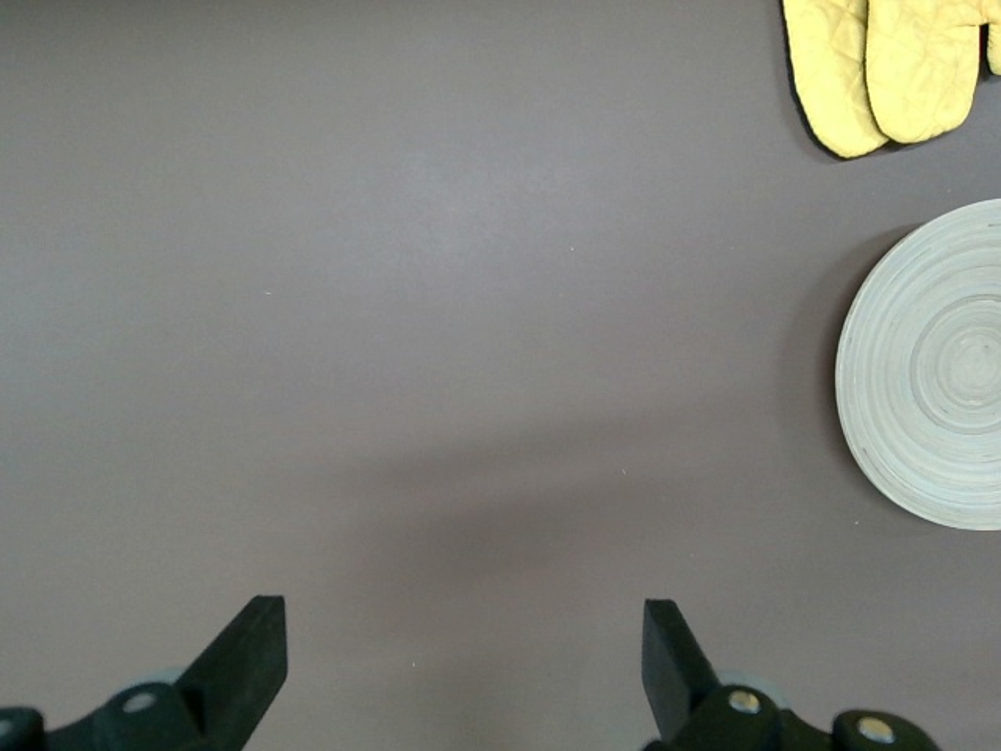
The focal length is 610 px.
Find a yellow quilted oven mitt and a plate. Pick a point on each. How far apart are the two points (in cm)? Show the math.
Yellow quilted oven mitt: at (825, 30), depth ≈ 52.1 cm
Plate: at (918, 348), depth ≈ 55.1 cm
Difference in the image plane ≈ 29.2 cm
Depth difference = 55.1 - 52.1 = 3.0 cm
Distance = √(difference in the image plane² + depth difference²) = √(29.2² + 3.0²) = 29.4 cm
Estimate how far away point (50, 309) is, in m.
0.547
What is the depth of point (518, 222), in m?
0.543
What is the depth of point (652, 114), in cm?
53.3
